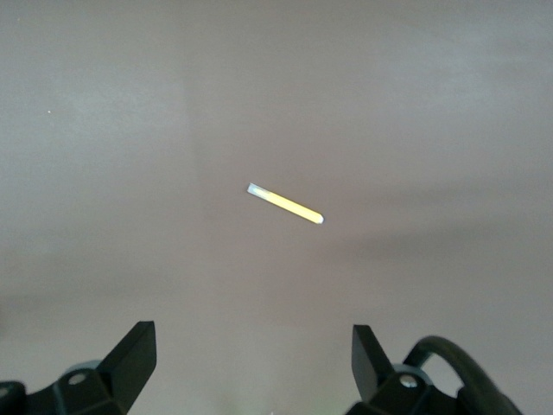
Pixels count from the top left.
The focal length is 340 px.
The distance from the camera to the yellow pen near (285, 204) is 55.0 centimetres.
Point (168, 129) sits 52.7 centimetres from the camera.
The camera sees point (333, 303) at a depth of 59.6 centimetres.
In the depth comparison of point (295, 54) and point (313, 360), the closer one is point (295, 54).
